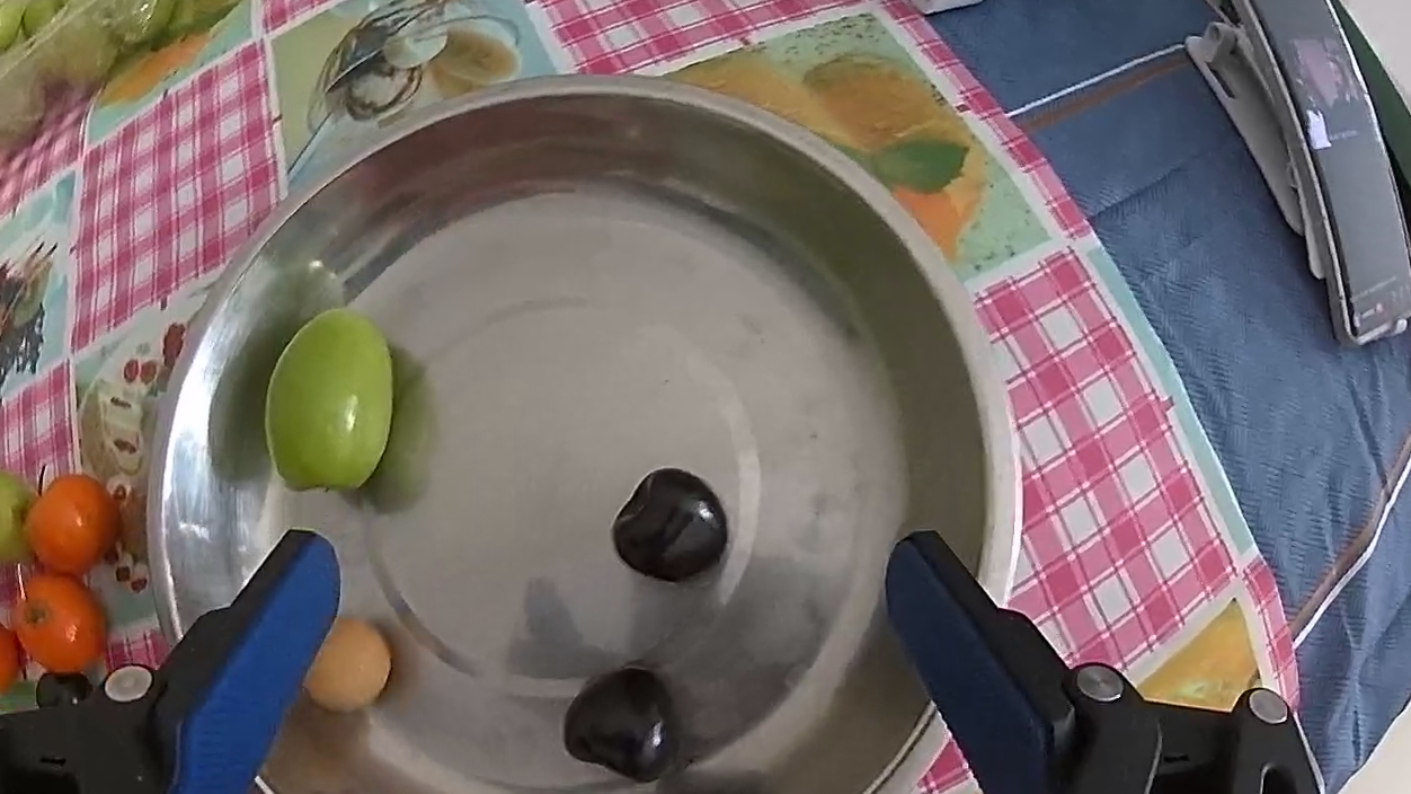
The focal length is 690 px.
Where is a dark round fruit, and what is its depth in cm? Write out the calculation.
Location: (669, 528)
Opposite edges: (643, 573), (706, 482)
Size in pixels = sqrt((706 - 643)^2 + (573 - 482)^2) = 111 px
Actual size ≈ 2.7 cm
Depth = focal length * actual size / size in pixels = 690 * 2.7 / 111 = 16.8 cm
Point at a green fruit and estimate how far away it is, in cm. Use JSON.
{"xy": [331, 376], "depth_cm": 17.6}
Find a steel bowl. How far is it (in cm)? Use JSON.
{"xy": [608, 279], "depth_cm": 20.7}
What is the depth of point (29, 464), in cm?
22.0
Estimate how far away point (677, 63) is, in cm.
23.5
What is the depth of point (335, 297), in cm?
21.1
